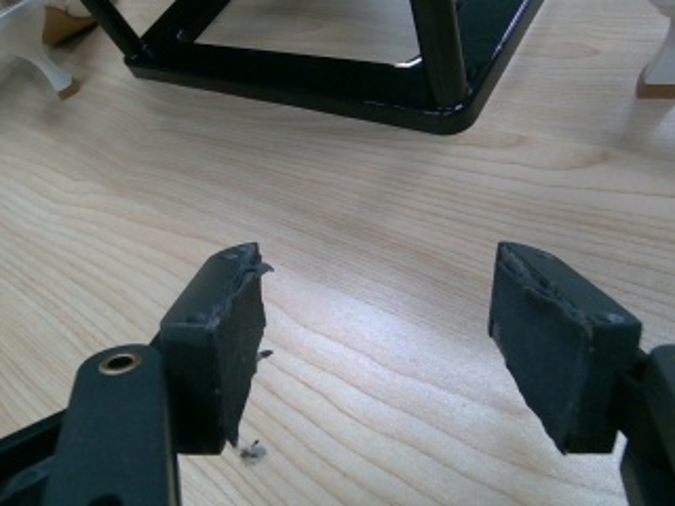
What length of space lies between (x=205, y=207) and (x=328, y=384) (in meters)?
0.122

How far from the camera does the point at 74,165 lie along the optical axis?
308 millimetres

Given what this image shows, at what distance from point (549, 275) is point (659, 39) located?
0.608 ft

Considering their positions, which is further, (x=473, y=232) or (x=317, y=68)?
(x=317, y=68)

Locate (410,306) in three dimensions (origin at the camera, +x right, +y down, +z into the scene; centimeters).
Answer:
(2.8, 2.1, 17.5)

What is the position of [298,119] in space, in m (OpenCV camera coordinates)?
(-0.022, -0.074, 0.254)

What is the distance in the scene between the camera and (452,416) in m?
0.151

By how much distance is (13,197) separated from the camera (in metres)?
0.314

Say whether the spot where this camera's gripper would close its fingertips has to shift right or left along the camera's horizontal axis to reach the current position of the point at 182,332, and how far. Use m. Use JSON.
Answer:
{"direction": "left", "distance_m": 0.033}

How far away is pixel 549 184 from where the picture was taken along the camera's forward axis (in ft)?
0.596

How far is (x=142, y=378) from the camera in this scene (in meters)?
0.064

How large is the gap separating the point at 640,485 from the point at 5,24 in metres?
0.439

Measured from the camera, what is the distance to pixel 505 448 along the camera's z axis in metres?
0.141

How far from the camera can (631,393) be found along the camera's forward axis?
0.217 feet

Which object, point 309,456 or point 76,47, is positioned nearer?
point 309,456

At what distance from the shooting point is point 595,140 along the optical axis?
0.606 ft

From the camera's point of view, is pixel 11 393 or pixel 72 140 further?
pixel 72 140

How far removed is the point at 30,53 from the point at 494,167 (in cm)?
36.3

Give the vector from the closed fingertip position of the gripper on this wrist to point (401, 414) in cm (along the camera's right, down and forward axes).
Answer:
(1.2, 4.9, 4.4)

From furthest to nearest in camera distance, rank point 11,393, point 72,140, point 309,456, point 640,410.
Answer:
1. point 72,140
2. point 11,393
3. point 309,456
4. point 640,410

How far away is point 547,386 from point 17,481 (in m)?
0.081

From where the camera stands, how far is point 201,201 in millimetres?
246

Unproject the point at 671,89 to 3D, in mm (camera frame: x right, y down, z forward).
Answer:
(133, -65, 180)

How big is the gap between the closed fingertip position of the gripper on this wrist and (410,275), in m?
0.072

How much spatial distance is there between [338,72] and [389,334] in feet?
0.483

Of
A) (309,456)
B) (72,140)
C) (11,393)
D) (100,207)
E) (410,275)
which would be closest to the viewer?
(309,456)

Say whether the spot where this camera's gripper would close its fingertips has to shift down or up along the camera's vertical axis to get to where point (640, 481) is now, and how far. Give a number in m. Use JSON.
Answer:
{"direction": "down", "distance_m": 0.025}
